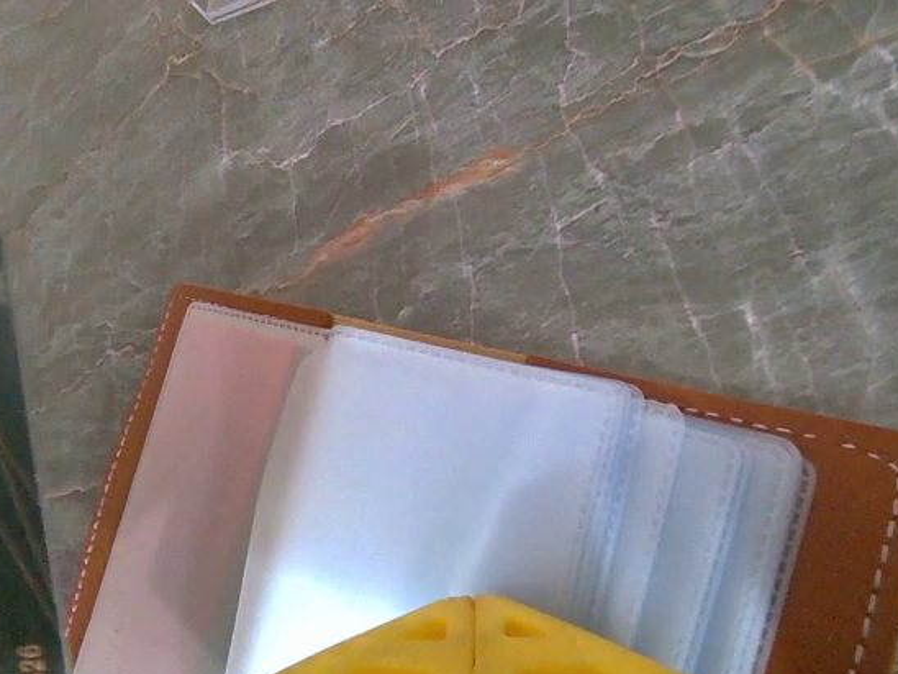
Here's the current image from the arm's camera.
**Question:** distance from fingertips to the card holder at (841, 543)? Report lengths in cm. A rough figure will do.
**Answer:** 5

